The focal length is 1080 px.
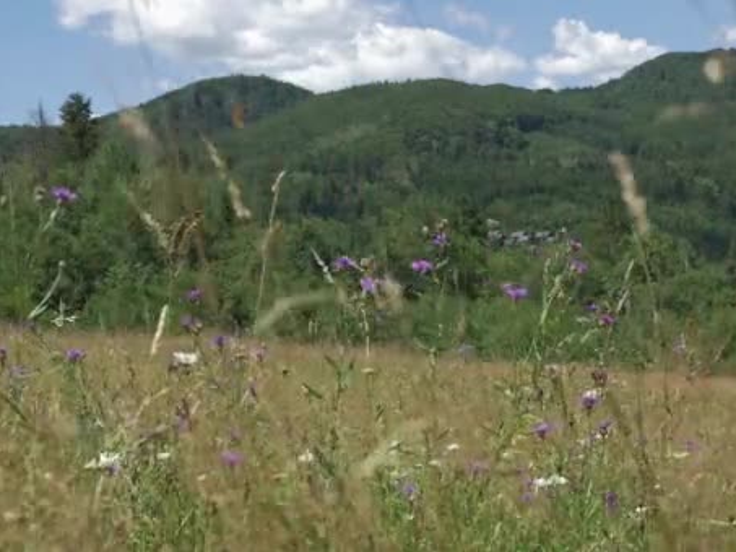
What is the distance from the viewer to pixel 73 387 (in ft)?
8.35

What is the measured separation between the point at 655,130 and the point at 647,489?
0.48 m

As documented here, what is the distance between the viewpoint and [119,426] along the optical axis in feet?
5.45

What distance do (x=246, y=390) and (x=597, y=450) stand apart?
864 mm

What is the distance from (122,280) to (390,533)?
26962mm

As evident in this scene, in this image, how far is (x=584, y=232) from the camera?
64025mm

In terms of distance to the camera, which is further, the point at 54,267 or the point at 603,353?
the point at 54,267

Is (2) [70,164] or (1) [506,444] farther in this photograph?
(2) [70,164]

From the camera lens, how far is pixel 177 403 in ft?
7.81

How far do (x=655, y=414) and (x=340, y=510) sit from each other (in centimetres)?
411

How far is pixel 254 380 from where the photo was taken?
243cm

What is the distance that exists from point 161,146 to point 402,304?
1.60ft

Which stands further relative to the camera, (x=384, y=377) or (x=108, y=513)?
(x=384, y=377)

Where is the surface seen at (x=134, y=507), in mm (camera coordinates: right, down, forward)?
(-375, 371, 1732)

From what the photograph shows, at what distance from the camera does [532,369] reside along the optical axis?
8.05 ft

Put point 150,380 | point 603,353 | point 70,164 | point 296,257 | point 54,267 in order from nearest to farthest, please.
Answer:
point 603,353, point 150,380, point 54,267, point 296,257, point 70,164

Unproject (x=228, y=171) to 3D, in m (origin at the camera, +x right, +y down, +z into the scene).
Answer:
(-0.27, -0.20, 2.06)

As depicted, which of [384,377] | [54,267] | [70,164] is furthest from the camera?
[70,164]

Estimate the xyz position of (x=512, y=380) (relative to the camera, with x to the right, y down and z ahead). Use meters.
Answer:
(0.34, 0.24, 2.52)

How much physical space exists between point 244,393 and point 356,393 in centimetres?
167

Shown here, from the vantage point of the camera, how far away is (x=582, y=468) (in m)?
2.28

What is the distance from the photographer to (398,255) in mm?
7381

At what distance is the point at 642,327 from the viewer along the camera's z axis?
2.62 m
